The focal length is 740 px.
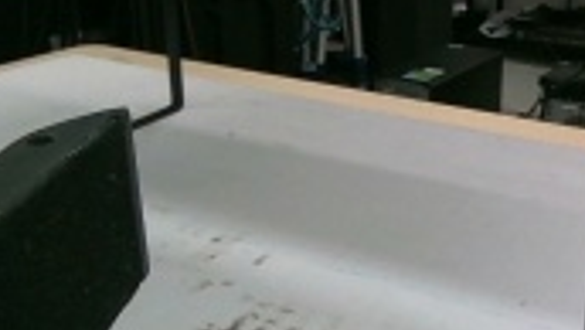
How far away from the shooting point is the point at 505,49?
10.350 feet

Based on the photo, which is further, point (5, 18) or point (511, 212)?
point (5, 18)

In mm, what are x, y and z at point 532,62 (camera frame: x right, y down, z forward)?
(1061, -448, 3134)

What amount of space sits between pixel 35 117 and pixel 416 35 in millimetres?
2140

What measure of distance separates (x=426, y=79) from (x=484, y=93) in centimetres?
27.4

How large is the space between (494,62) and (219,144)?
156.8 cm

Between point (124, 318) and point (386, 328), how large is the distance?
109mm

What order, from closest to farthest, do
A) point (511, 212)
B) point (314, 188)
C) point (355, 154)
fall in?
point (511, 212) → point (314, 188) → point (355, 154)

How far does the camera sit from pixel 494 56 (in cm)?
193.2

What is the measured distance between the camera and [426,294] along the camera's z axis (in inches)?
12.94

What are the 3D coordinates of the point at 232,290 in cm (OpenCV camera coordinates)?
(-2.4, 5.5, 34.5)

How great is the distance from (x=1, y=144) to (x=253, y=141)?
0.164 m

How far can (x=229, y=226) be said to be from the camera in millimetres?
403

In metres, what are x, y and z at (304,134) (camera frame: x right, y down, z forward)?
(0.010, -0.022, 0.518)

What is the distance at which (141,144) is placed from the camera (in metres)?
0.517

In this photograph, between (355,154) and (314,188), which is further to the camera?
(355,154)

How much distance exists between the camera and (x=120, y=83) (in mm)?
652

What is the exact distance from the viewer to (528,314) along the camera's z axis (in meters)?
0.308

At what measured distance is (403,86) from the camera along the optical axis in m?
1.751

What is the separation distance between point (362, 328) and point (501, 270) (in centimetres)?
7.8

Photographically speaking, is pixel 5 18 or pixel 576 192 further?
pixel 5 18

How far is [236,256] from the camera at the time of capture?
37.3 cm

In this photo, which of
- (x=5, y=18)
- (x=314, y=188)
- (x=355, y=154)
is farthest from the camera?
(x=5, y=18)
